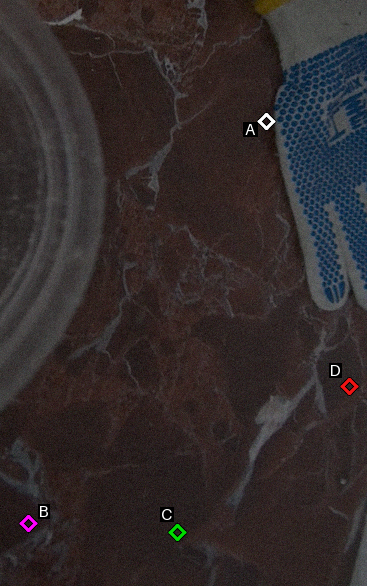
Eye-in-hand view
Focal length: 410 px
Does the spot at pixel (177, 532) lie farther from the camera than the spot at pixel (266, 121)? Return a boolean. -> True
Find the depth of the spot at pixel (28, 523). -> 22.1 cm.
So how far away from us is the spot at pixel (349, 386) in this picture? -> 30.8 cm.
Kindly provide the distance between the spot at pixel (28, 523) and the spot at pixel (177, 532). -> 8.0 cm.
